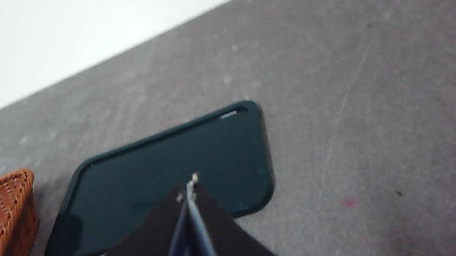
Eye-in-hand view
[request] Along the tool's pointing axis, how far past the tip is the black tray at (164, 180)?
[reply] About 27.7 centimetres.
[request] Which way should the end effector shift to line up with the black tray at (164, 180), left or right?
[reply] Left.
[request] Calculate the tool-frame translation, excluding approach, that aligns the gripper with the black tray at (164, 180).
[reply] Left 2.6 centimetres; down 15.2 centimetres.
